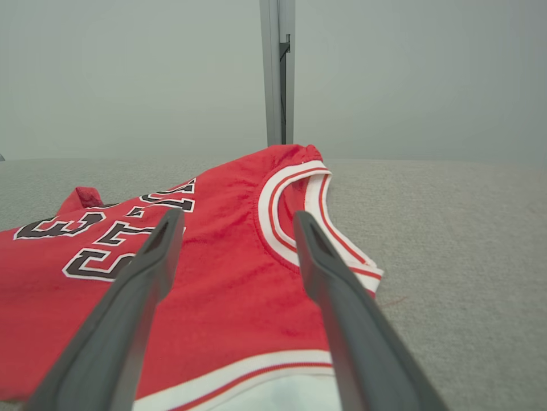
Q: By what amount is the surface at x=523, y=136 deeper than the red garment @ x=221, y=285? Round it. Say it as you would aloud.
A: Forty centimetres.
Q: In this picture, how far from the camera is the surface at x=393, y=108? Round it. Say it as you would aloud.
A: Sixty centimetres.
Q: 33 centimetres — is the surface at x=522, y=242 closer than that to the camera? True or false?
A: True.
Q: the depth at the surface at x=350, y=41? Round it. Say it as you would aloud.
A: Fifty-five centimetres.
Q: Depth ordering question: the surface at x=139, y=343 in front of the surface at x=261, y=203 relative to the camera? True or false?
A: True.
